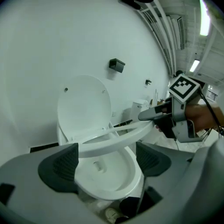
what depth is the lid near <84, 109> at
about 392 millimetres
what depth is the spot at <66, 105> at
about 308 millimetres
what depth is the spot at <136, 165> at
about 301 millimetres
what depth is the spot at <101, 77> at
about 698 millimetres
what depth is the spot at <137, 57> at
about 935 millimetres
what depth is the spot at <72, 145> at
about 69 millimetres
